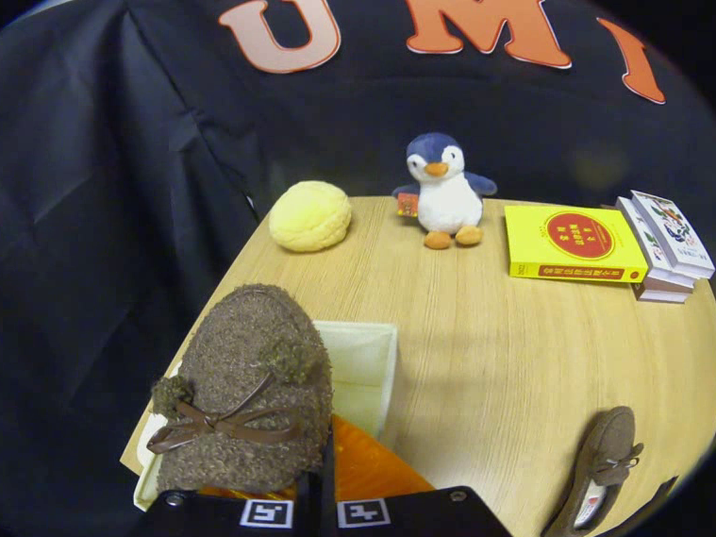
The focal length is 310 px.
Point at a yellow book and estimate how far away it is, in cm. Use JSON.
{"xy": [574, 244], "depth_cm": 36.7}
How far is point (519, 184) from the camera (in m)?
0.556
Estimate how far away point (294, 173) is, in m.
0.858
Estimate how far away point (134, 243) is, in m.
0.728
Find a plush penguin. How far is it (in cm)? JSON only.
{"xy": [443, 191], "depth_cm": 46.4}
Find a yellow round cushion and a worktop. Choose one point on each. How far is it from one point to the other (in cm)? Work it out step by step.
Yellow round cushion: at (309, 215), depth ≈ 53.6 cm
Worktop: at (503, 375), depth ≈ 33.4 cm
Difference in the image plane ≈ 37.6 cm
Depth difference = 53.6 - 33.4 = 20.2 cm
Total distance = sqrt(difference in the image plane^2 + depth difference^2) = sqrt(37.6^2 + 20.2^2) = 42.7 cm
